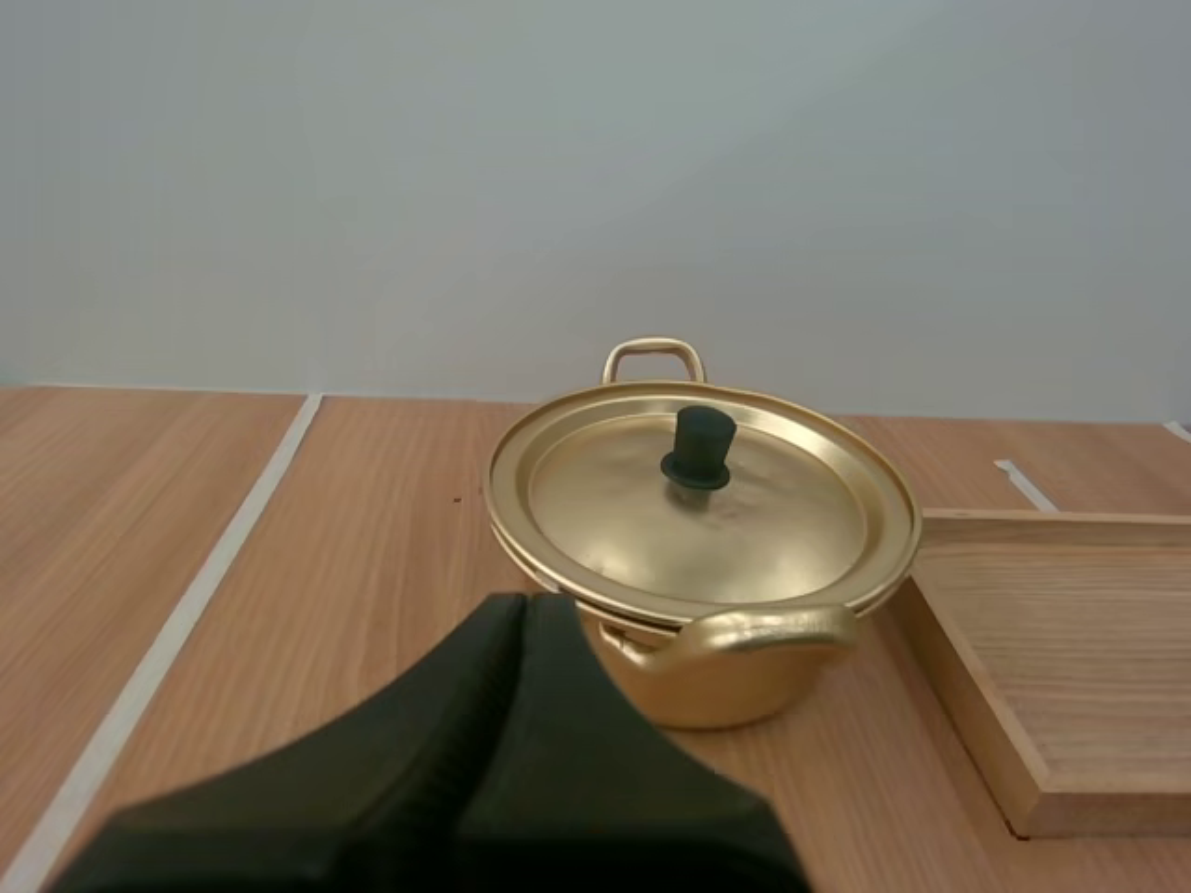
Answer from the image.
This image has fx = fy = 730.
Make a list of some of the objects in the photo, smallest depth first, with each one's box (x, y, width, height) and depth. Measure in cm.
- gold pot lid: [486, 339, 435, 288], 26.7 cm
- wooden tray: [891, 512, 300, 325], 30.9 cm

